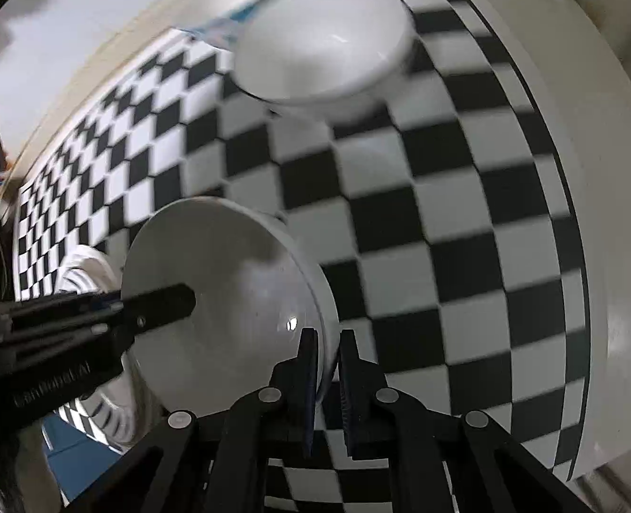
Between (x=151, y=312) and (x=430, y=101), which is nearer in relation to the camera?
(x=151, y=312)

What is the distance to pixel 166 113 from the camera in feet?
0.76

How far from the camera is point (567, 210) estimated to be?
12.9cm

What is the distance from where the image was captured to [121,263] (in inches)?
9.51

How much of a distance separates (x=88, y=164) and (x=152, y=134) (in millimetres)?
141

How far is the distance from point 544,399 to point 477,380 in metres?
0.06

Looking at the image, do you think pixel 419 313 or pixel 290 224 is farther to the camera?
pixel 290 224

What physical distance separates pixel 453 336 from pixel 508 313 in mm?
36

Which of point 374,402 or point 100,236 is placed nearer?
point 374,402

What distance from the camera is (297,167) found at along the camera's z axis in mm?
185

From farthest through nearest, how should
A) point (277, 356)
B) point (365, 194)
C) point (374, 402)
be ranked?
1. point (365, 194)
2. point (277, 356)
3. point (374, 402)

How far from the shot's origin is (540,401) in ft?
0.42

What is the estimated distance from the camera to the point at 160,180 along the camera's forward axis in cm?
22.6

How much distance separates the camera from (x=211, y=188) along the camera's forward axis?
0.676 ft

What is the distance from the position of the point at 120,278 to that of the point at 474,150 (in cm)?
25.8

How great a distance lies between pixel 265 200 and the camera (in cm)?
19.1

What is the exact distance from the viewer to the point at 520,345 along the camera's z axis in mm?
137

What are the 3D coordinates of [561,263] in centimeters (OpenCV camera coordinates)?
(14.8, 0.3, 13.0)

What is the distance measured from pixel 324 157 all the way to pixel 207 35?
142 millimetres

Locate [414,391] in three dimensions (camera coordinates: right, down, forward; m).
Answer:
(0.059, 0.081, 0.155)

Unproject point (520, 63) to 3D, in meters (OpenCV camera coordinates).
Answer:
(0.146, -0.141, 0.136)

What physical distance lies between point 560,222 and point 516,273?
4.7cm

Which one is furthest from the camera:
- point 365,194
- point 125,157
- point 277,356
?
point 125,157
